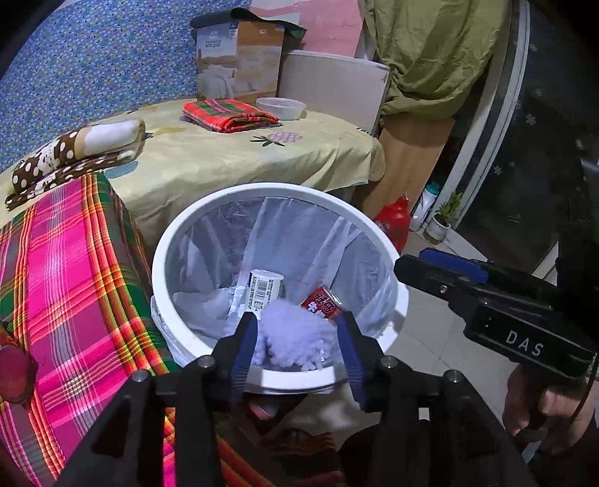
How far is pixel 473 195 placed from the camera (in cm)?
79.6

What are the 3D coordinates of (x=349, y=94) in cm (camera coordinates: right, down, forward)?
(23.7, -74.0, 83.0)

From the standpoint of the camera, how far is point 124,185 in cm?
37.0

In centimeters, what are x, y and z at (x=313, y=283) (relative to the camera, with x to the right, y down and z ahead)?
(2.5, 3.5, 33.1)

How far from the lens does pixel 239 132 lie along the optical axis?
65.2 cm

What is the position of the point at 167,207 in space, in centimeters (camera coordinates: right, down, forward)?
(-27.1, -10.7, 42.4)

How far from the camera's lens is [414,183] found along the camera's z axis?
882mm

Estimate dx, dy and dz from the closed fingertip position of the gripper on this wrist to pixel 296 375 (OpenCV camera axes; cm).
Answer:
(0.0, 3.8, 0.2)

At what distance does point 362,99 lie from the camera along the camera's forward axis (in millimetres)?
803

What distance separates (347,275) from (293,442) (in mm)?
220

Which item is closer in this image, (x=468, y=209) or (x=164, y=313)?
(x=164, y=313)

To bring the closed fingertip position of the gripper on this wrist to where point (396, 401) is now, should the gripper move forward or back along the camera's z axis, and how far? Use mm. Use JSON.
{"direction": "back", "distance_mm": 74}

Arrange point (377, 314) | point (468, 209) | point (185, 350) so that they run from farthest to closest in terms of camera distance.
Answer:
point (468, 209) > point (377, 314) > point (185, 350)

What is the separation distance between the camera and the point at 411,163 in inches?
33.54

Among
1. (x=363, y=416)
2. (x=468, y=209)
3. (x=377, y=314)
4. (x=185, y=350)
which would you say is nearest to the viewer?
(x=185, y=350)

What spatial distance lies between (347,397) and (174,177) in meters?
0.72

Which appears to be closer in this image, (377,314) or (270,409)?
(377,314)

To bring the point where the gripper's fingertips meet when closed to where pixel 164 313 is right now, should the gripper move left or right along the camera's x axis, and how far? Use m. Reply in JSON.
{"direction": "left", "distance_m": 0.094}

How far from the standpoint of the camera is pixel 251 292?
293 millimetres

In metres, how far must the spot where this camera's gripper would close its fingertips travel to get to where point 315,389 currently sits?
0.05

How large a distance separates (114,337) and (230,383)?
12.2 cm

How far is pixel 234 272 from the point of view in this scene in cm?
33.9

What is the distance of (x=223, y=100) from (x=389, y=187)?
2.777 ft

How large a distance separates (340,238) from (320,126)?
76.2 cm

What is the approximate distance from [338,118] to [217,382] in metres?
1.15

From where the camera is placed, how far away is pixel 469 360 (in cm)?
67.2

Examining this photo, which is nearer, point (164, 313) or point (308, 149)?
point (164, 313)
